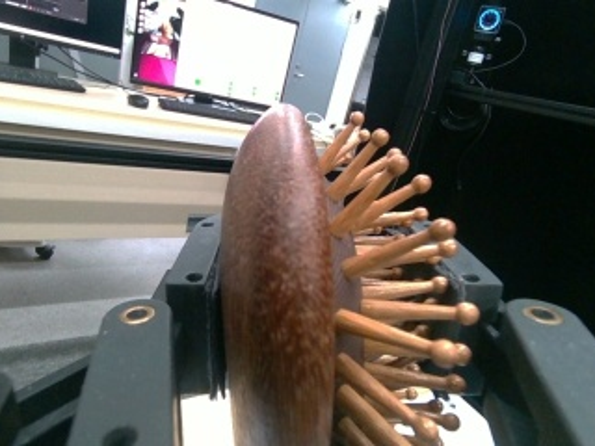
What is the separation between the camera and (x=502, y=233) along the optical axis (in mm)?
1275

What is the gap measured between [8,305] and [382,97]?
1428 millimetres

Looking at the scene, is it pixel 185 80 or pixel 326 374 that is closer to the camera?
pixel 326 374

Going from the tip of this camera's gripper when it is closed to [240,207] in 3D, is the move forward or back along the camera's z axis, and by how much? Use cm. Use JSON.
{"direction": "back", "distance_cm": 3.7}

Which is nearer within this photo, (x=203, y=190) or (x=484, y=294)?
(x=484, y=294)

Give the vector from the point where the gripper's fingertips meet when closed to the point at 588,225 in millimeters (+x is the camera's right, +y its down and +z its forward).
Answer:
(743, 0, 962)

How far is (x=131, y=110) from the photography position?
121.3 cm

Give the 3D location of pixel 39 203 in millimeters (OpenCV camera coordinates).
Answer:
(-755, -57, 1134)

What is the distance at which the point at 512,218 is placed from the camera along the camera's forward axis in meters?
1.25

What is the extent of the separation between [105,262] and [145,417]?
1857 mm

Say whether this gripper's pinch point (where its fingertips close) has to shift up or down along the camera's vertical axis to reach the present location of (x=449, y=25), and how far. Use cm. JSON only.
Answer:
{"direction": "up", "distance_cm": 57.5}

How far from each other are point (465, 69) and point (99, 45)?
4.044ft

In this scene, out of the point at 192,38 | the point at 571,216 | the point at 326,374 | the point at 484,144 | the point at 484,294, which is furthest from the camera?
the point at 192,38

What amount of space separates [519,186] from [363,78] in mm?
4081

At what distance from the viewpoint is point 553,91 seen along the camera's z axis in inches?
43.84

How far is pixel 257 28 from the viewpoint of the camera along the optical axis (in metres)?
1.55

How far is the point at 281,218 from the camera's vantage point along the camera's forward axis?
7.1 centimetres

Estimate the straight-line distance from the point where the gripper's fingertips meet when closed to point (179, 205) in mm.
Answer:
1324

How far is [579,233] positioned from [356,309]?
4.072 ft

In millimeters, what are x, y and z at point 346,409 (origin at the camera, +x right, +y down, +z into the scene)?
(10, 37, 81)

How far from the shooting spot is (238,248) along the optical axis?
0.241 feet

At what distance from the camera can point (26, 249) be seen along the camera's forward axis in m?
1.65

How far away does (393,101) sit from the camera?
50.42 inches

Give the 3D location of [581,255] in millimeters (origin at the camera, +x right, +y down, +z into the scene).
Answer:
(742, 85, 1097)

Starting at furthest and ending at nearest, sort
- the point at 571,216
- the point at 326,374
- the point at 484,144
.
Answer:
the point at 484,144 → the point at 571,216 → the point at 326,374

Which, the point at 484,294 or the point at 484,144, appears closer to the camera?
the point at 484,294

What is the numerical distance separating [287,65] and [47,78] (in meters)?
0.89
